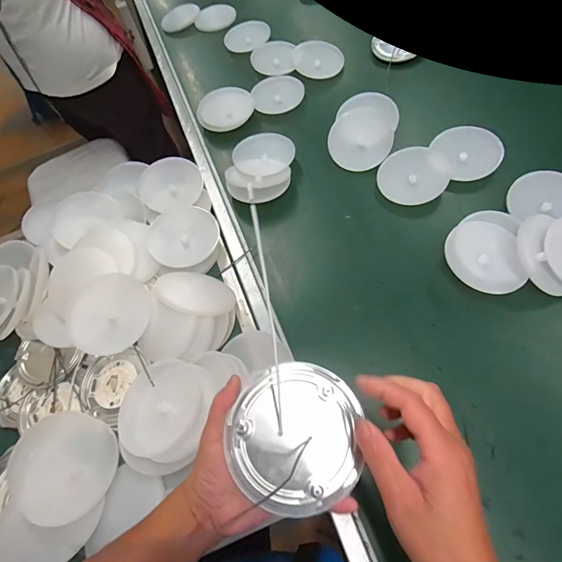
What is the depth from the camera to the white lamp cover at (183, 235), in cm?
55.0
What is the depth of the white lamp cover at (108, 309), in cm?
47.4
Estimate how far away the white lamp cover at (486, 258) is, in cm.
48.7
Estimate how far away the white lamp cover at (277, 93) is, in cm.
74.5
